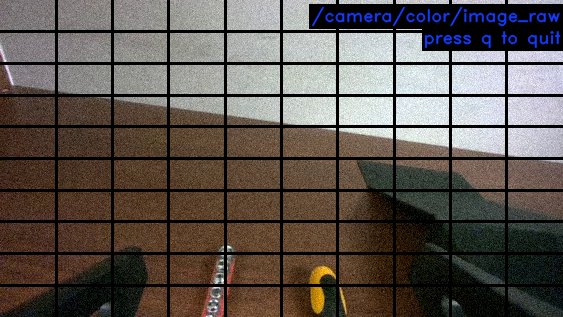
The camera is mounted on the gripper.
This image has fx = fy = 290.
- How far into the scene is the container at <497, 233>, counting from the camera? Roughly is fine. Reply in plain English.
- Estimated at 28 cm.
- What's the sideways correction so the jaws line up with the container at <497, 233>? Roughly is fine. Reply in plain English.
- About 22 cm to the right.
